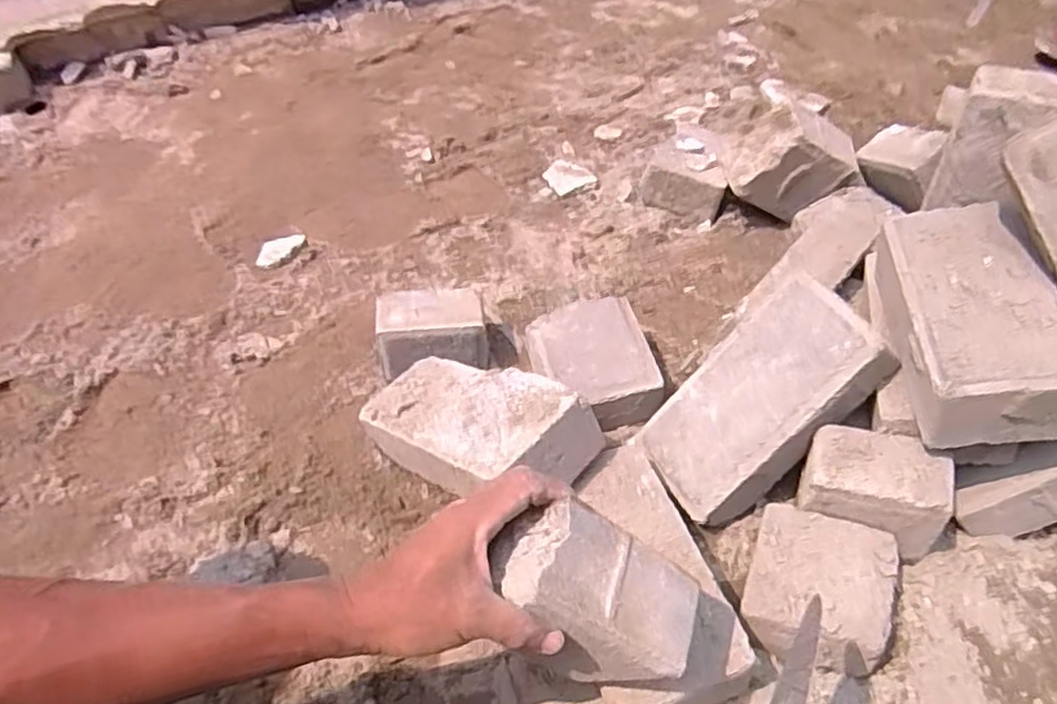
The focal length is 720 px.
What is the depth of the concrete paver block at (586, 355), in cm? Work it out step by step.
Edge pixels: (575, 301), (631, 425)
Actual span ≈ 13.4 cm
Apparent span = √((631 - 575)² + (425 - 301)²) = 136 px
Distance = focal length × actual span / apparent span = 720 × 13.4 / 136 = 70.9 cm
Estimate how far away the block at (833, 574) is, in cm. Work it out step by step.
Edge pixels: (748, 571), (895, 609)
Actual span ≈ 11.9 cm
Apparent span = √((895 - 748)² + (609 - 571)²) = 152 px
Distance = focal length × actual span / apparent span = 720 × 11.9 / 152 = 56.4 cm
